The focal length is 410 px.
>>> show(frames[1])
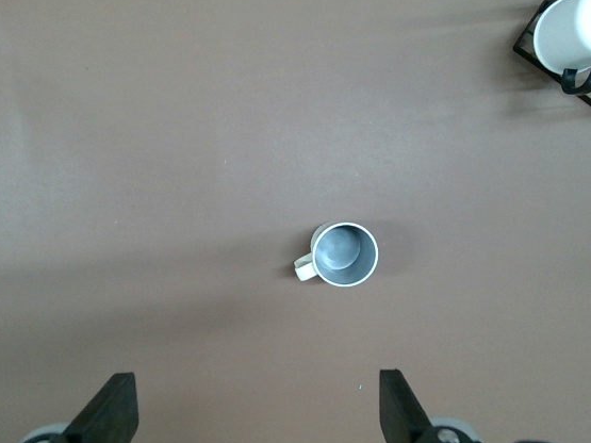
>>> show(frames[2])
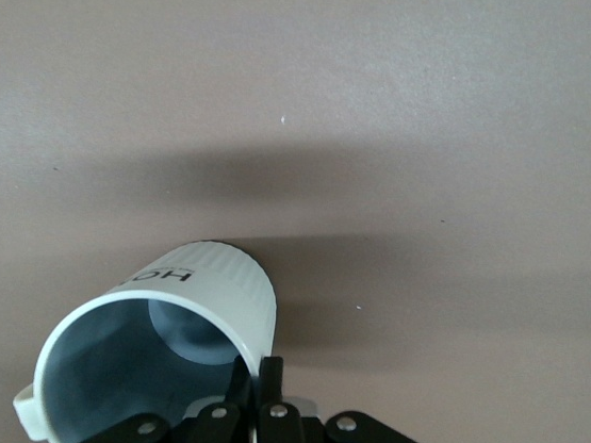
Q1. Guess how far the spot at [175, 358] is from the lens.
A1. 22.7 cm.

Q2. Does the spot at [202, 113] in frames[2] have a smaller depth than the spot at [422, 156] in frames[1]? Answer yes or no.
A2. Yes.

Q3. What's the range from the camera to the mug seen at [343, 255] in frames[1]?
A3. 61.7 cm.

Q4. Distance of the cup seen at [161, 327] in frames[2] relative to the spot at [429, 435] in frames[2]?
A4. 17.4 cm.

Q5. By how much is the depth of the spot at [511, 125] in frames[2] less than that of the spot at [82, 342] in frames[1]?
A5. 42.2 cm.

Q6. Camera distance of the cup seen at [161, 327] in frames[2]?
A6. 22.9 cm.

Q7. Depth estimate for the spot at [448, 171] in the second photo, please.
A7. 21.3 cm.

